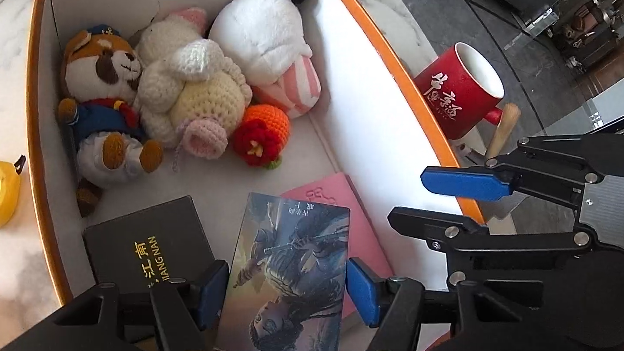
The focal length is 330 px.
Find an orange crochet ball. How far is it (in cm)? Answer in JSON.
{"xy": [260, 137], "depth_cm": 21.9}
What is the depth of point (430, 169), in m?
0.183
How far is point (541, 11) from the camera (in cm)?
221.7
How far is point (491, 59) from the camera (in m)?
1.528
